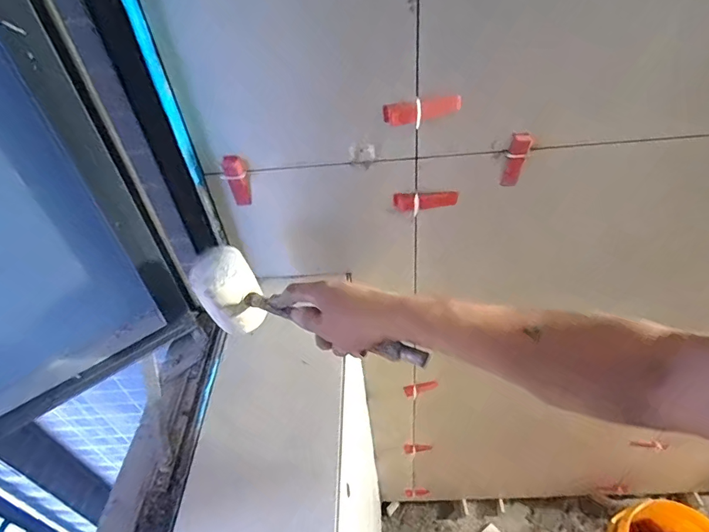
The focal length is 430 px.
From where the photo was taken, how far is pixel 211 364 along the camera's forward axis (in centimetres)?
58.0

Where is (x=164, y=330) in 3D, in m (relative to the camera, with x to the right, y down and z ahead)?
(-0.269, 0.092, 0.607)

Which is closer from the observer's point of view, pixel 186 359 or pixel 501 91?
pixel 501 91

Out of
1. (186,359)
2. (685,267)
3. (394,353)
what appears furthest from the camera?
(685,267)

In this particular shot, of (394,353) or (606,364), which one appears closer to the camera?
(606,364)

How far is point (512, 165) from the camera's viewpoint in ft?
1.793

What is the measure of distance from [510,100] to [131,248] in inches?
19.90

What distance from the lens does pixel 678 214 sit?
645 mm

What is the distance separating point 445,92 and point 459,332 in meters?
0.359

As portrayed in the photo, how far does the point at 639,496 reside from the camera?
130.9 cm

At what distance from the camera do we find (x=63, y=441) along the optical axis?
1.102 metres

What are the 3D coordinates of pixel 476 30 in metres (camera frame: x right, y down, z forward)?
(0.139, -0.267, 0.488)

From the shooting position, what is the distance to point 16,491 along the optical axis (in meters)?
1.071

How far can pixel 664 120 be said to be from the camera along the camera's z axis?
19.68 inches

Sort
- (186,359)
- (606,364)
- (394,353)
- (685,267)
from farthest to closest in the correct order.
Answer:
(685,267) → (186,359) → (394,353) → (606,364)

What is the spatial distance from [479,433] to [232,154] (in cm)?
125.6

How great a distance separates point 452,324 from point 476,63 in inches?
13.24

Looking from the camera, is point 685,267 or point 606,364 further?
point 685,267

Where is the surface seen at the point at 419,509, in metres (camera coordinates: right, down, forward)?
(0.207, 0.775, 1.365)

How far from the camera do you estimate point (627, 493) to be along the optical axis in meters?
1.318

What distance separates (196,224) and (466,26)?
42.5 cm

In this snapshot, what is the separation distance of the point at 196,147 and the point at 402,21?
0.284m

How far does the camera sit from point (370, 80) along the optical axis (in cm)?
48.5
